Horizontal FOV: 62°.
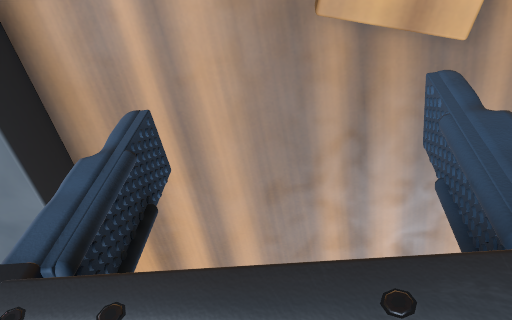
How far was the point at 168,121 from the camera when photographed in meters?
0.243

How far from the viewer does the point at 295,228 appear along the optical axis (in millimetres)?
284

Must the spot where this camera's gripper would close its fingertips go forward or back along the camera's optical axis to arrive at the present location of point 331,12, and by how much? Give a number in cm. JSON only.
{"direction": "forward", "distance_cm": 3.5}

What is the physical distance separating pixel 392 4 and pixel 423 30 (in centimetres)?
1.9

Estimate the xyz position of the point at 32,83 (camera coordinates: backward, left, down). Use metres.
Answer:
(-0.236, 0.125, -0.043)

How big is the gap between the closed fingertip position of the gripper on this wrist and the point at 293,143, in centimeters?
9.3

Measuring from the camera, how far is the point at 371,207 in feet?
0.881

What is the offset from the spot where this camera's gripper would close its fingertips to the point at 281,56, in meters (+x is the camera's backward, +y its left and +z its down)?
(-0.063, -0.002, -0.041)

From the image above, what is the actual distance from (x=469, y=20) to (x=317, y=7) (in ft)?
0.219

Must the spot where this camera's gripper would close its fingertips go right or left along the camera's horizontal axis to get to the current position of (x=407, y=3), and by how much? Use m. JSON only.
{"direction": "right", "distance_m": 0.055}

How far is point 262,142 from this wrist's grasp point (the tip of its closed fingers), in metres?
0.094

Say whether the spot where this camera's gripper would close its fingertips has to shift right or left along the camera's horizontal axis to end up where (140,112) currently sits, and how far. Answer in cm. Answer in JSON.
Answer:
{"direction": "left", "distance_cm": 5.2}

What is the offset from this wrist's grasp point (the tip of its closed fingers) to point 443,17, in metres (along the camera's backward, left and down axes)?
(-0.033, -0.072, -0.050)

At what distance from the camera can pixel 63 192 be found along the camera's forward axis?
0.116 meters

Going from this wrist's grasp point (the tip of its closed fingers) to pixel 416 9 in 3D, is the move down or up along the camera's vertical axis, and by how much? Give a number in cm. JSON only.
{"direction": "up", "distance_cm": 5.3}

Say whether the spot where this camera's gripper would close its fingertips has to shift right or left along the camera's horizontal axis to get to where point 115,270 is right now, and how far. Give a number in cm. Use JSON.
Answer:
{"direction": "left", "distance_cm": 5.0}

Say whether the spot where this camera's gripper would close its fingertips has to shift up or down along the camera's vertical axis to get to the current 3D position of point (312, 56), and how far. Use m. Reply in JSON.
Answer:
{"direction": "up", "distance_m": 0.040}

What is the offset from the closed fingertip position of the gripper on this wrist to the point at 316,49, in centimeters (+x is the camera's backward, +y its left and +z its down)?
(-6.0, -2.0, -4.3)

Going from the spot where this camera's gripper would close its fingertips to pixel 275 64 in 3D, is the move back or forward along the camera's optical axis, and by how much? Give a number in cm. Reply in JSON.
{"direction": "forward", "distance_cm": 6.6}
